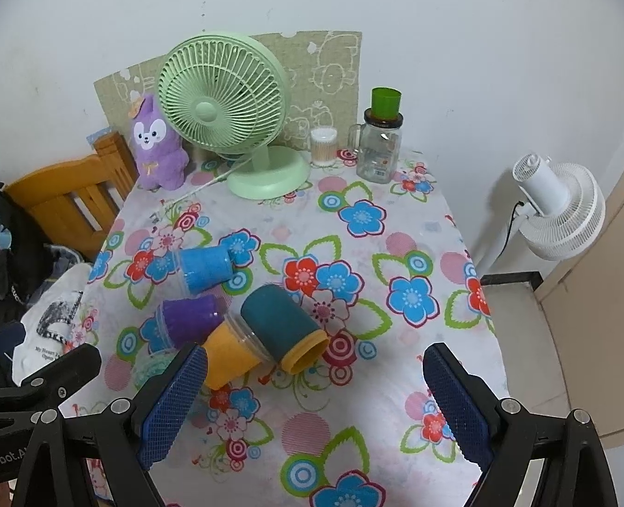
How far does the camera sit from the blue cup at [203, 268], in cm? Roughly is fine. Write numbers in words.
Thirty-eight centimetres.

What distance is pixel [537, 284] from the camera at, in cm? Roughly is fine. Write numbers in words.
One hundred fourteen centimetres.

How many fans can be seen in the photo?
Two fans

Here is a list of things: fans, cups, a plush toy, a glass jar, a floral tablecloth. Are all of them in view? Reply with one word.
Yes

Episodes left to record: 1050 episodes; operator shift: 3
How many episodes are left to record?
There are 1050 episodes left to record.

Find the depth of pixel [350, 476]. (Unit: cm) Roughly is fine. Write numbers in words.
Twenty-five centimetres.

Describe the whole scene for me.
A table covered with a colourful floral cloth has several cups lying on their sides near the middle. A green fan, a purple plush toy and a clear jar with a green top stand toward the back by a pale wall. A white fan is off to the right, and dark gripper fingers reach in from the bottom.

